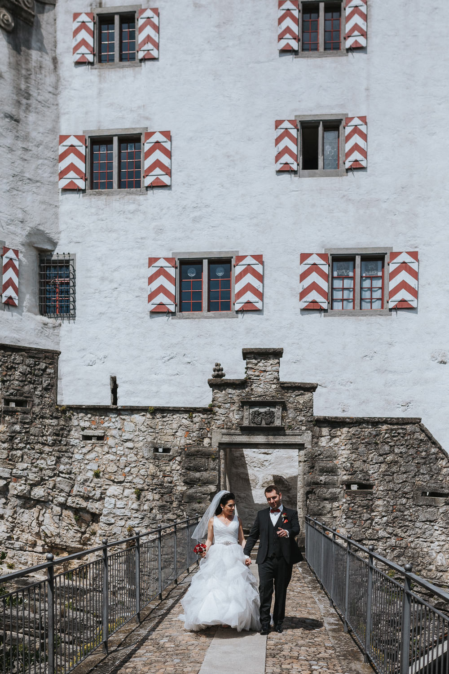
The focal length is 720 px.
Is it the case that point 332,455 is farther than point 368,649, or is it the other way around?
point 332,455

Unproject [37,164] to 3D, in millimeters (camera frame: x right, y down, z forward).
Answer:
(-4576, -4225, 17578)

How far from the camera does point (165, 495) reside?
14.4 meters

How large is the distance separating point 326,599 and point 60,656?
4.45m

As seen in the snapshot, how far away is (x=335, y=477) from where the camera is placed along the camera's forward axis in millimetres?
13883

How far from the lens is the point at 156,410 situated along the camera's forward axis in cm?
1457

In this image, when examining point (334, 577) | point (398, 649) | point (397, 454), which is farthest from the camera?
point (397, 454)

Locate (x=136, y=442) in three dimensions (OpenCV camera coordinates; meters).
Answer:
(-1.79, 2.15, 14.59)

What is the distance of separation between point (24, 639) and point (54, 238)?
44.8 feet

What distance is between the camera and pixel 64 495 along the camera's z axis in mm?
14617

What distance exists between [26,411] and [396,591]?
10.6 meters

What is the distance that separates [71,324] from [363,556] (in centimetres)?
970

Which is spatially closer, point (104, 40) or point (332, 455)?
point (332, 455)

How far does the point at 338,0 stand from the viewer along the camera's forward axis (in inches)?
693

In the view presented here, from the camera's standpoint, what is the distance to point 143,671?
5.80 meters

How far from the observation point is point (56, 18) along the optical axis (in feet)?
60.1

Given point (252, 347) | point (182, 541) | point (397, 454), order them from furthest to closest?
point (252, 347) > point (397, 454) > point (182, 541)

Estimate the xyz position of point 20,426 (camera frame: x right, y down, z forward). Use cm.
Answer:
(-411, 181, 1448)

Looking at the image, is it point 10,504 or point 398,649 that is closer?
point 398,649

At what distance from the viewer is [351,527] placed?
13.7 meters

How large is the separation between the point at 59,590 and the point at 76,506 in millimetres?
9235

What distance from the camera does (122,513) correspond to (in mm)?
14477

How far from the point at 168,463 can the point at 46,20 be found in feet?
38.4
